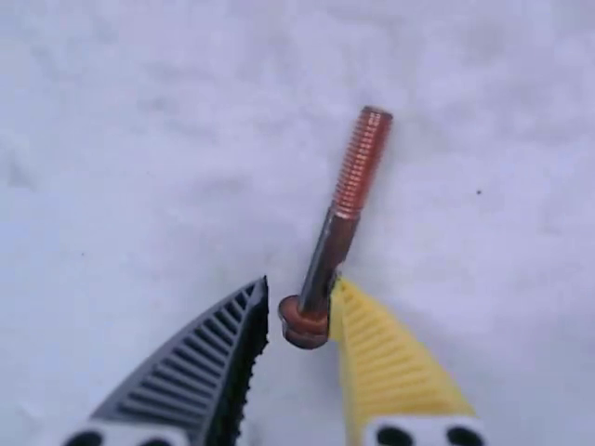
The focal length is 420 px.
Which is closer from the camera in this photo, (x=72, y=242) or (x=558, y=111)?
(x=558, y=111)

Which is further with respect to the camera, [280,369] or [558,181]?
[280,369]

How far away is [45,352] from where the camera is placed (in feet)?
0.624

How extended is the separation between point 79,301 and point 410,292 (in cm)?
13.2

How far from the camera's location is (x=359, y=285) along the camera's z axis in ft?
0.448

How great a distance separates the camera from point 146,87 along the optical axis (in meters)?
0.134

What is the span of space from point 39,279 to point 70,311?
18 millimetres

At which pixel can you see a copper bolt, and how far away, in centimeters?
[342,200], 12.3 centimeters

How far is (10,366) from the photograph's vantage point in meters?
0.201

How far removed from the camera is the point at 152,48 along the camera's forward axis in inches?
5.07

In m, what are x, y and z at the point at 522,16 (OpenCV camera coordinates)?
(0.054, -0.050, 0.101)

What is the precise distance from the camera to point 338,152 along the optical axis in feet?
0.406

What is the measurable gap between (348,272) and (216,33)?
83mm

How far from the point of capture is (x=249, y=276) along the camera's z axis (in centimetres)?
14.7

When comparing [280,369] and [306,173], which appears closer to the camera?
[306,173]

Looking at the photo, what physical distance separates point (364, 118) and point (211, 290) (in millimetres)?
82

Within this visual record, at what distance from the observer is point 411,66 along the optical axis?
11.1 cm

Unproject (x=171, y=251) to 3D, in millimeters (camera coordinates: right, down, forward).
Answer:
(-46, 10, 152)
